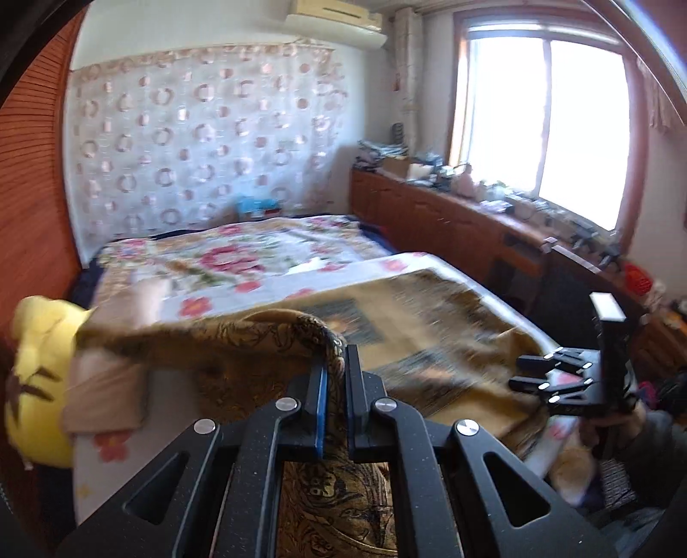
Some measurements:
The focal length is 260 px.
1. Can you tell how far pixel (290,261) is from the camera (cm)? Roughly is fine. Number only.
105
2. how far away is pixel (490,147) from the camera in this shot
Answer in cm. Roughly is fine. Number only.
143
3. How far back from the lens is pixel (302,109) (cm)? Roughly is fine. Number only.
167
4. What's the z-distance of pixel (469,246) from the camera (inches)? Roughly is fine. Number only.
52
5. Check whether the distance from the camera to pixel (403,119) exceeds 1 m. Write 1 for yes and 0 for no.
1
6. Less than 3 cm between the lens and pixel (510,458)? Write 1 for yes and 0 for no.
0
